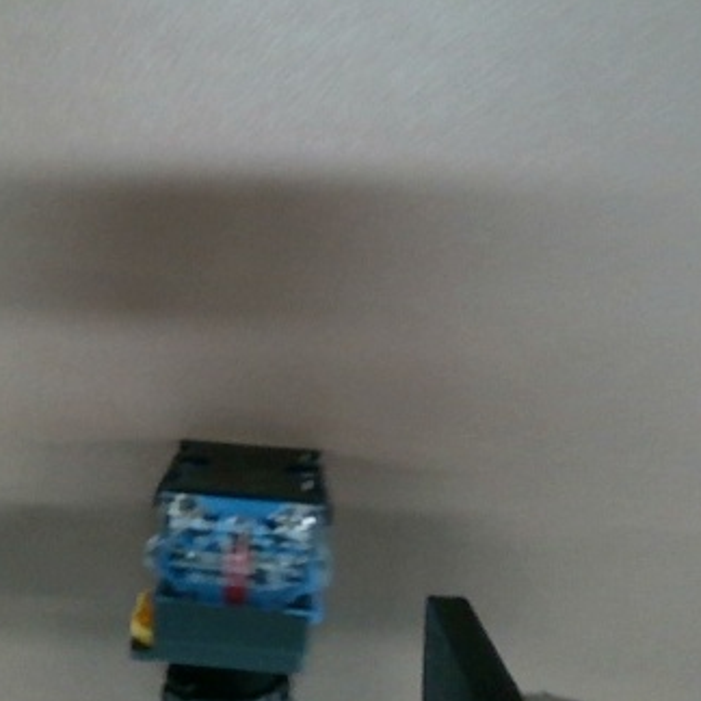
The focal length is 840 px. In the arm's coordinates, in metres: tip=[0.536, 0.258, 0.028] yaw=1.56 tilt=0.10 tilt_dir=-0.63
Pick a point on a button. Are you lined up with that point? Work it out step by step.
Button: pixel (236, 598)
Spot straight below the gripper: (186, 617)
Offset right in the picture ≈ 0.010 m
Offset up in the picture ≈ 0.004 m
Picture right, in the arm's axes = (cos(yaw), sin(yaw)) = (cos(1.56), sin(1.56)) = (0.011, 1.000)
Picture up, in the arm's axes = (-sin(yaw), cos(yaw)) = (-1.000, 0.011)
Move = offset right × picture right + offset up × picture up = 0.010 × (0.011, 1.000) + 0.004 × (-1.000, 0.011) = (-0.004, 0.010) m
New position = tip + move = (0.536, 0.258) + (-0.004, 0.010) = (0.532, 0.268) m
Length of the move = √((-0.004)² + 0.010²) = 0.011 m
Lined up (within 0.02 m)? 0.011 < 0.02, so yes
